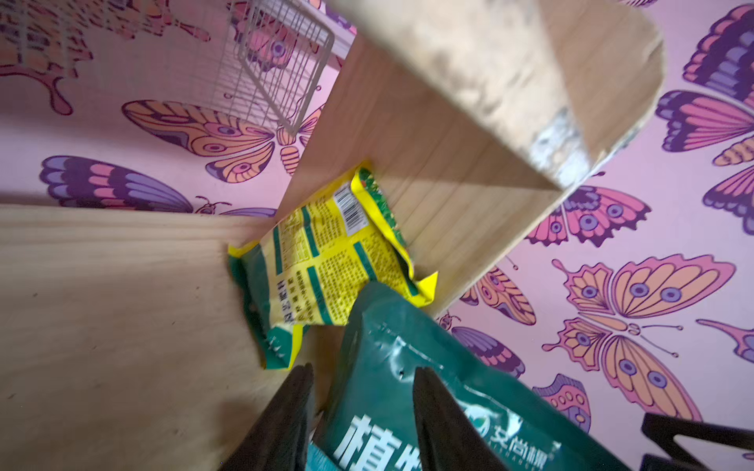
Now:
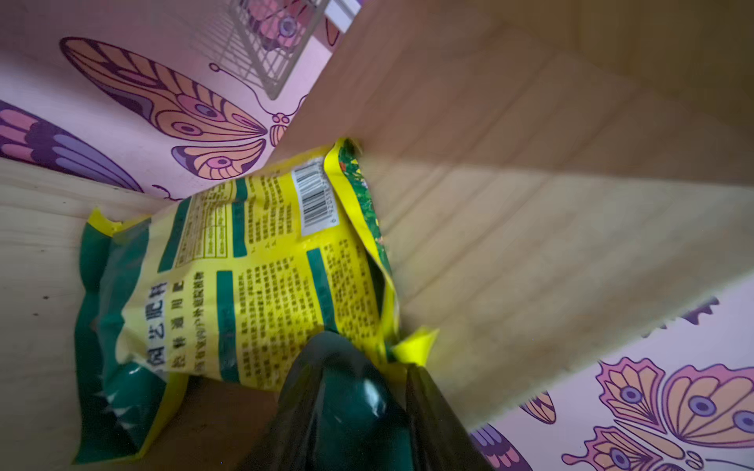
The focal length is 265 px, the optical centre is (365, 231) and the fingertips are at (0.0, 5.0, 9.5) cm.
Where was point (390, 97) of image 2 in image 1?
[372, 130]
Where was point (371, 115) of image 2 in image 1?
[362, 144]
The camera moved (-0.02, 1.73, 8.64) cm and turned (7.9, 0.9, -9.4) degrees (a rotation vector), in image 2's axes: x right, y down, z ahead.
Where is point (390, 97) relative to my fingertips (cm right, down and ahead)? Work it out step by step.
Match in image 1: (372, 130)
Lens distortion: small
With the camera's turn undone = (372, 130) rotated by (-7.9, -0.9, 9.4) degrees = (380, 172)
Parallax in y = 172 - 97 = 75 px
Pixels from centre = 172 - 231 = -59 px
Depth = (focal length * move down - pixels from centre * move ahead) / parallax = (265 * 1.73 - (-59) * 8.64) / 75 = (458.45 - (-509.76)) / 75 = 968.21 / 75 = 12.9 cm
Right of the camera ~ 1.3 cm
Down from the camera ~ -6.1 cm
From the fingertips = (right, down, depth) - fingertips = (1.3, -6.1, 12.9) - (0.0, 5.0, 9.5) = (1.3, -11.1, 3.4) cm
Is that point where the fingertips would close? no
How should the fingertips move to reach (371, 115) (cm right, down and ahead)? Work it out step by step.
Match in image 1: (362, 144)
Lens distortion: small
With the camera's turn undone = (362, 144) rotated by (-7.9, -0.9, 9.4) degrees = (369, 183)
Parallax in y = 183 - 115 = 68 px
Pixels from centre = 183 - 231 = -48 px
Depth = (focal length * move down - pixels from centre * move ahead) / parallax = (265 * 1.73 - (-48) * 8.64) / 68 = (458.45 - (-414.72)) / 68 = 873.17 / 68 = 12.8 cm
Right of the camera ~ 0.3 cm
Down from the camera ~ -5.2 cm
From the fingertips = (right, down, depth) - fingertips = (0.3, -5.2, 12.8) - (0.0, 5.0, 9.5) = (0.3, -10.2, 3.3) cm
Is that point where the fingertips would close? no
